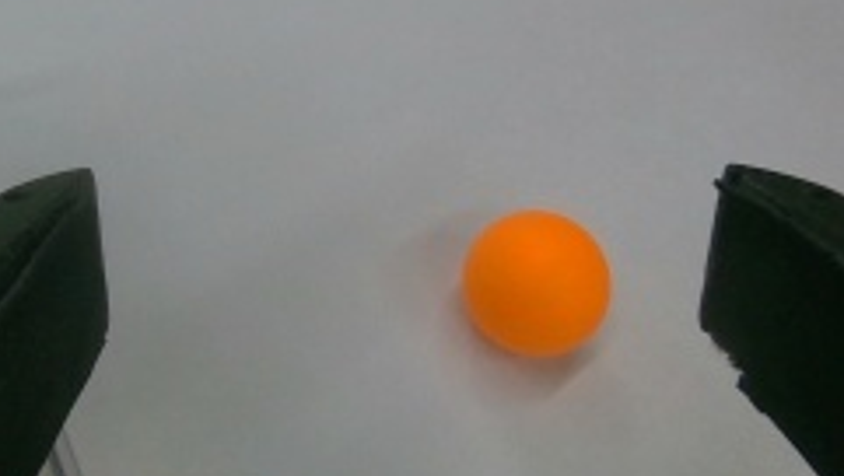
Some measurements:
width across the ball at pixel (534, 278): 1.5in
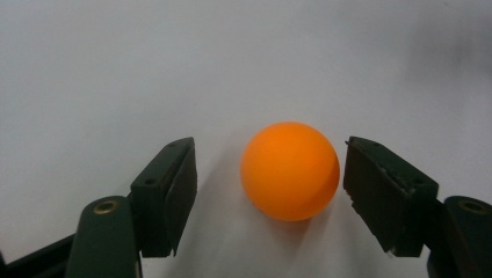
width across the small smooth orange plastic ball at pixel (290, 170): 1.5in
